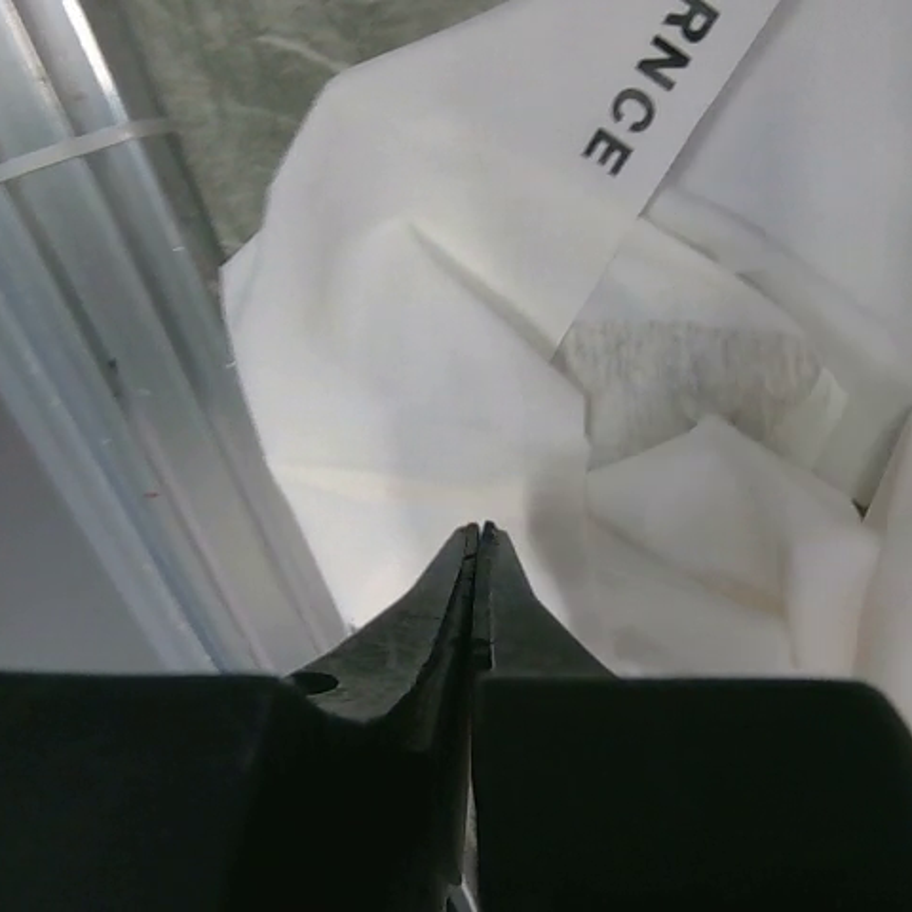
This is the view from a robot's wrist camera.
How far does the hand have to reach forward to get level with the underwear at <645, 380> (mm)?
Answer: 30
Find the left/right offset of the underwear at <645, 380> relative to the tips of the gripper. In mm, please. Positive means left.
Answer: -34
